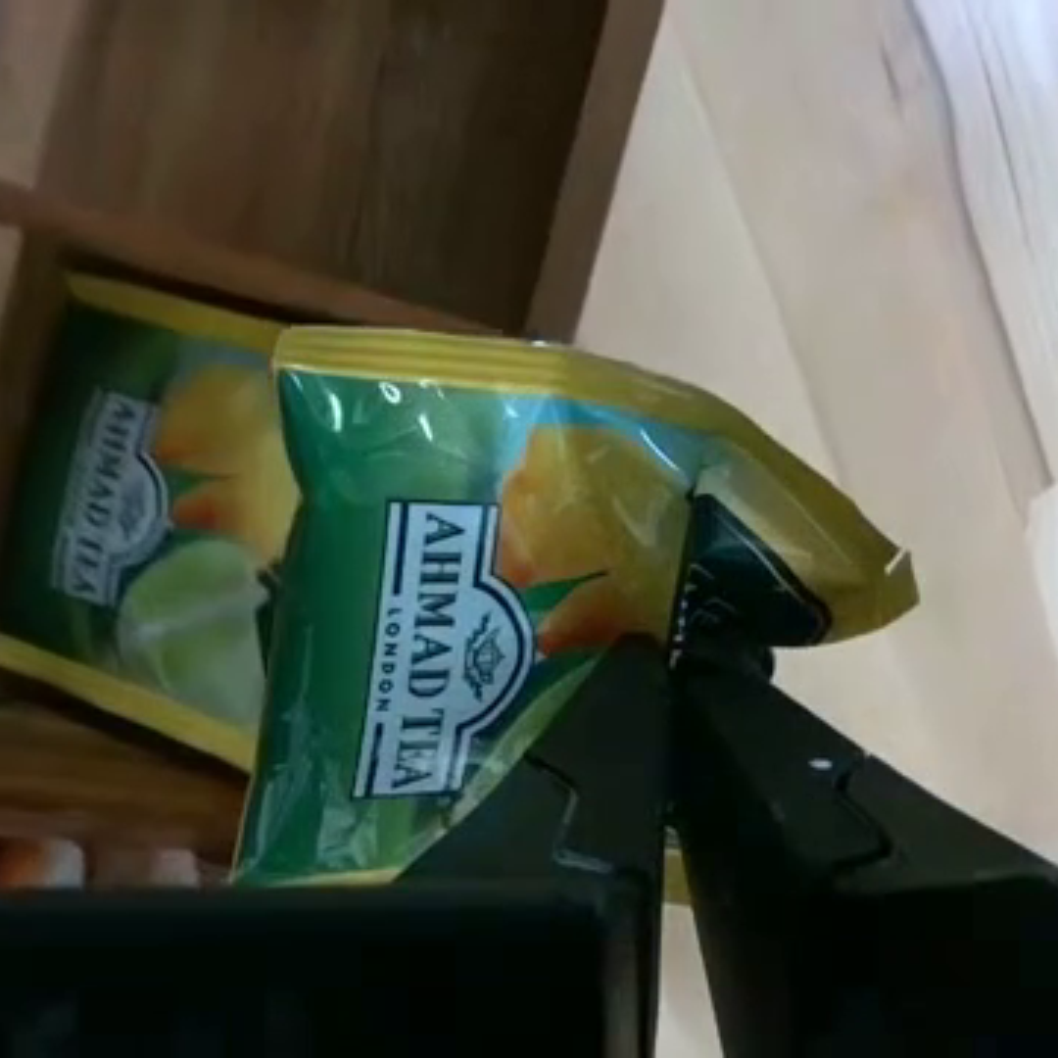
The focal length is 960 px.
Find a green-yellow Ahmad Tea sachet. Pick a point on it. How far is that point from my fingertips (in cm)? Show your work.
Where the fingertips would meet: pixel (686, 688), depth: about 10.9 cm
Green-yellow Ahmad Tea sachet: pixel (157, 489), depth: about 13.6 cm
Forward = object depth - fingertip depth = 13.6 - 10.9 = 2.7 cm
Right of the fingertips: about -7.3 cm
Down from the fingertips: about -2.4 cm
Straight-line distance = sqrt(forward^2 + right^2 + down^2) = sqrt(2.7^2 + (-7.3)^2 + (-2.4)^2) = 8.1 cm
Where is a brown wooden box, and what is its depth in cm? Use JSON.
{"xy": [318, 160], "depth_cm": 15.9}
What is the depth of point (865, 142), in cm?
20.4
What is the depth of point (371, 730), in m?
0.097
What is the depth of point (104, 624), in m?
0.142
